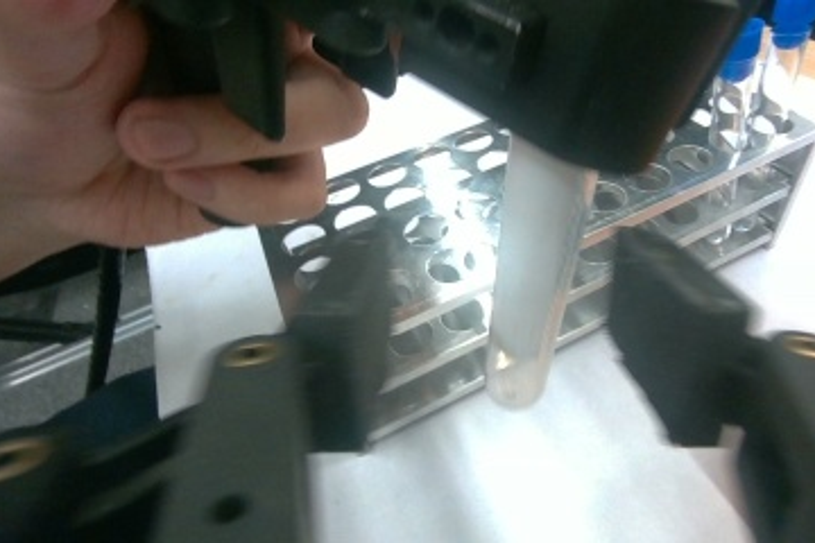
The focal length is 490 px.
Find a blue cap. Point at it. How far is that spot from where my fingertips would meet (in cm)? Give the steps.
Where the fingertips would meet: pixel (504, 300), depth ≈ 11.2 cm
Blue cap: pixel (788, 39), depth ≈ 19.9 cm
Ahead = object depth - fingertip depth = 19.9 - 11.2 = 8.7 cm
Right of the fingertips ≈ 12.3 cm
Down from the fingertips ≈ -10.1 cm
Distance = sqrt(ahead^2 + right^2 + down^2) = sqrt(8.7^2 + 12.3^2 + (-10.1)^2) = 18.1 cm
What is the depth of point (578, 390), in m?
0.22
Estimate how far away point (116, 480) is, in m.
0.06
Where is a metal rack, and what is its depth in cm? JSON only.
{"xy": [675, 191], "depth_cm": 20.1}
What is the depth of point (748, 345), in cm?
7.8
